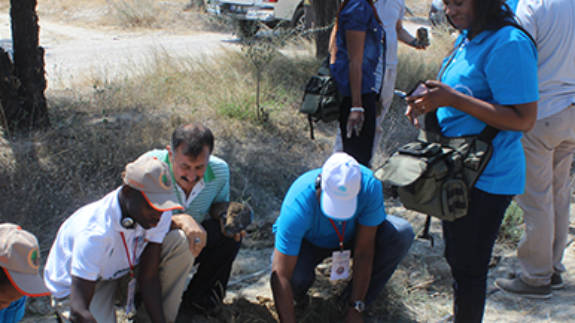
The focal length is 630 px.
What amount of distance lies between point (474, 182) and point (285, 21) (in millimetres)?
10937

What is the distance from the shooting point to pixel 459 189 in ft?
8.75

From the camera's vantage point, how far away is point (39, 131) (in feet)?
17.9

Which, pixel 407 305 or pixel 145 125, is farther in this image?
pixel 145 125

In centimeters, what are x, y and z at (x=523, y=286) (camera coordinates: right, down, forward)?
(150, 80, 402)

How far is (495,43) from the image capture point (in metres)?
2.63

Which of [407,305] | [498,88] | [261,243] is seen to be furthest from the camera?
[261,243]

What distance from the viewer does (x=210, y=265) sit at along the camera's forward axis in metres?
3.64

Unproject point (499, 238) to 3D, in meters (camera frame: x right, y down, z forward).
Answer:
(1.68, 0.62, 5.02)

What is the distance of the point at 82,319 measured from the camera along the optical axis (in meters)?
2.67

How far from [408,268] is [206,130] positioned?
1936 mm

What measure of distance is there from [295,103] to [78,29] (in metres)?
9.40

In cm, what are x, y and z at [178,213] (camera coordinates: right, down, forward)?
(-61, 29, 348)

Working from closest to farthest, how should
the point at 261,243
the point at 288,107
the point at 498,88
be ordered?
the point at 498,88 < the point at 261,243 < the point at 288,107

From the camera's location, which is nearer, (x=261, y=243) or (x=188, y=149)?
(x=188, y=149)

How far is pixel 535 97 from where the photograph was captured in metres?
2.66

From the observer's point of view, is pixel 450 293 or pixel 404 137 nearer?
pixel 450 293

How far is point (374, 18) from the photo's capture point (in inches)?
175

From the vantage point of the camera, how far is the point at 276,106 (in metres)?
6.97

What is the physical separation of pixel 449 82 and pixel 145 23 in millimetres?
13758

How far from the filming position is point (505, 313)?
387cm

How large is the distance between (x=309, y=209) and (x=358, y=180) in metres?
0.31

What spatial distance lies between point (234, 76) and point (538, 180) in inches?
172
